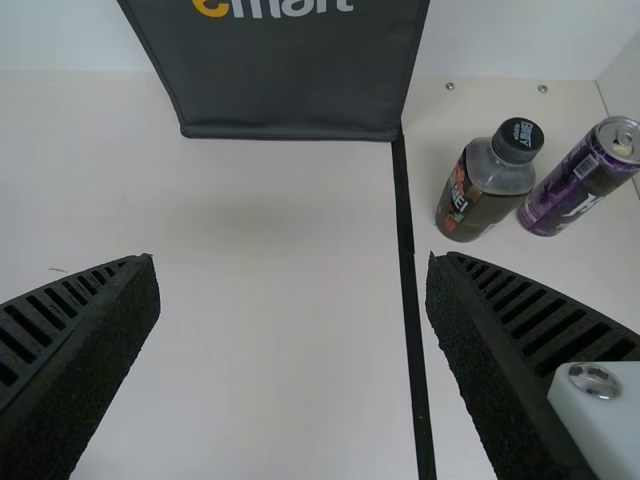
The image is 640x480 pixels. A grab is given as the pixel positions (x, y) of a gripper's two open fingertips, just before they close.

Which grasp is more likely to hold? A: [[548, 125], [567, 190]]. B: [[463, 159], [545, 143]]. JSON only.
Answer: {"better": "B", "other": "misses"}

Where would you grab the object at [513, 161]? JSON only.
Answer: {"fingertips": [[480, 121], [542, 184]]}

